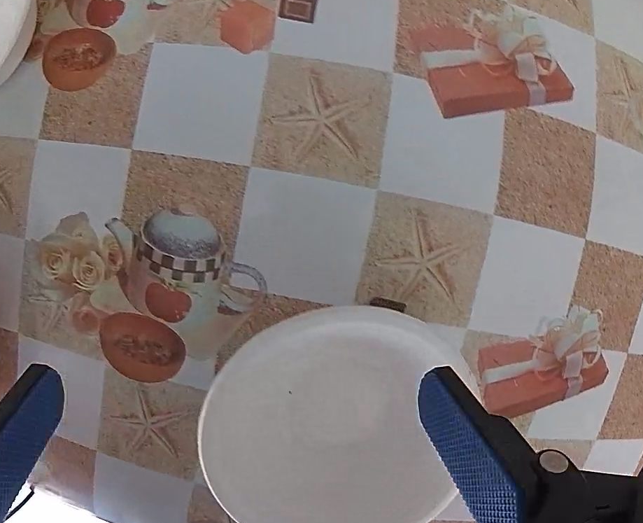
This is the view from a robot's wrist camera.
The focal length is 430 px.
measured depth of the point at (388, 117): 18 cm
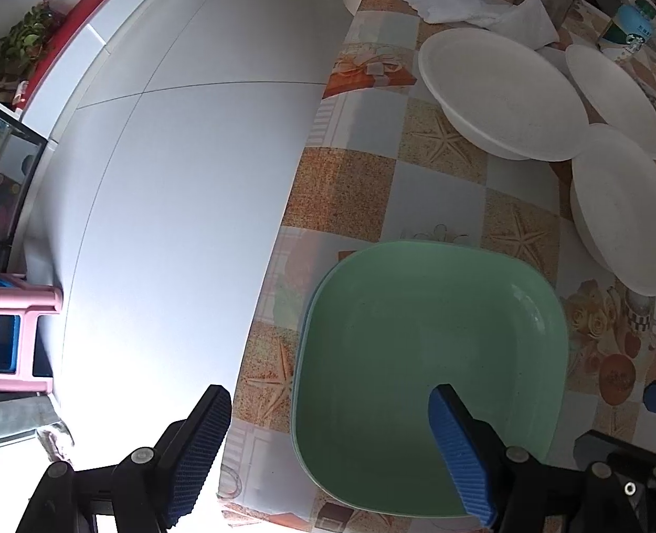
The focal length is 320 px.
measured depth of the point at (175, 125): 94 cm
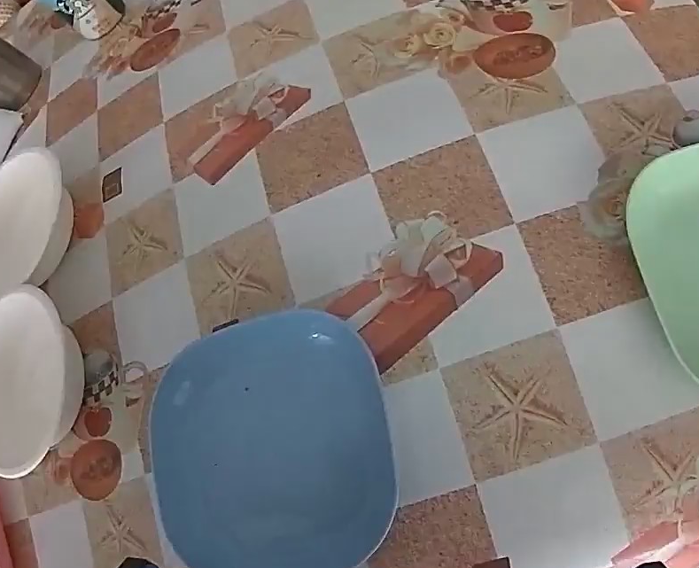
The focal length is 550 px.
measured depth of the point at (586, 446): 21 cm
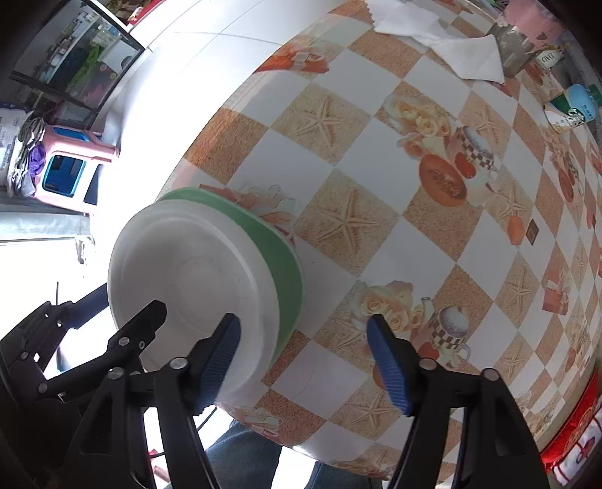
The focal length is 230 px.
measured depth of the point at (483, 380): 6 cm
